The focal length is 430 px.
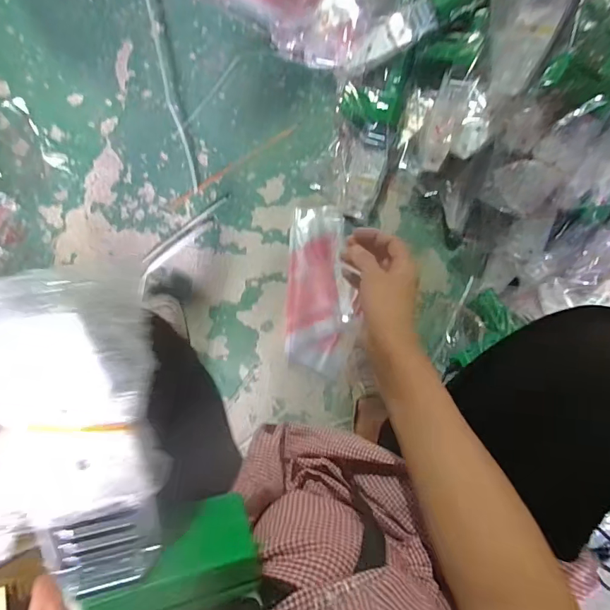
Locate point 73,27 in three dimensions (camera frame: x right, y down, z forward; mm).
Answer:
(-410, -491, 756)

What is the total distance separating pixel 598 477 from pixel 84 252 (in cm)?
77.2

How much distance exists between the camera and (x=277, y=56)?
2.604ft

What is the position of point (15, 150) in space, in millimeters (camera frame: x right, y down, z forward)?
(-497, -264, 732)

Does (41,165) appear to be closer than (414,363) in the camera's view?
No

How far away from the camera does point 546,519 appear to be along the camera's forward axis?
412mm

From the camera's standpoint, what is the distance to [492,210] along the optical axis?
75.0 cm

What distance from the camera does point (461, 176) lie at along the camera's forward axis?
735mm

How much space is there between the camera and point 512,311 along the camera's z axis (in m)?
0.778

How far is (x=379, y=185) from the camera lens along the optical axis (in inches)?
30.17

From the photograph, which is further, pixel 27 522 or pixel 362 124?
pixel 362 124

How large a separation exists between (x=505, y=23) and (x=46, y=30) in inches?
30.06

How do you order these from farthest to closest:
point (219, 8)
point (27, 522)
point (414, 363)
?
point (219, 8), point (414, 363), point (27, 522)

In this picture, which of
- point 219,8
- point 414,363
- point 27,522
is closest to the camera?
point 27,522

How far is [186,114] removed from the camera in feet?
2.531

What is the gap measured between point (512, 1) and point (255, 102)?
437 millimetres

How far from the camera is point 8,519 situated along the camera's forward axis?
0.693 feet

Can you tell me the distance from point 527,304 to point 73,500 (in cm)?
76.2

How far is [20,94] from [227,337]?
54.6cm

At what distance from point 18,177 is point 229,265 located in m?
0.386

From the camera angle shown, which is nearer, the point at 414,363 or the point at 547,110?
the point at 414,363

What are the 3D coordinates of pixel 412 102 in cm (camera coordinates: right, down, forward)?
(19.2, -36.0, 76.1)

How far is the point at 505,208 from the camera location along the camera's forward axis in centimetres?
72.7
